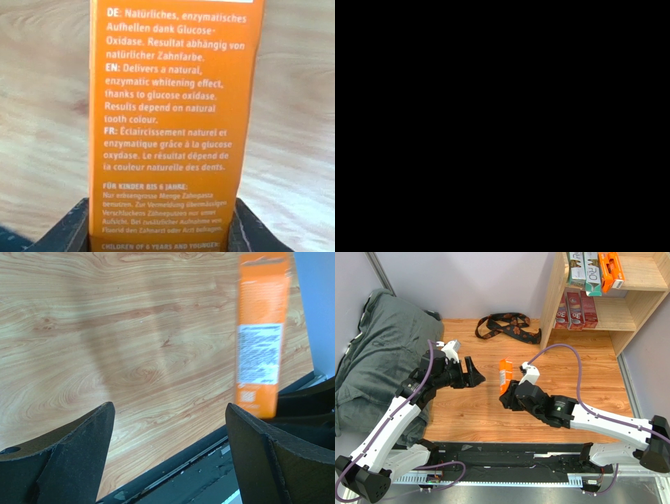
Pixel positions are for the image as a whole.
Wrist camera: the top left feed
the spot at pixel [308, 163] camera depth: 317 millimeters
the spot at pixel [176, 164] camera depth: 108 millimeters
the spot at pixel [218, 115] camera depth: 106 millimeters
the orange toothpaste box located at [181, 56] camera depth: 101 millimeters
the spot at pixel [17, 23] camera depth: 447 millimeters
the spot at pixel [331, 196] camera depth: 308 millimeters
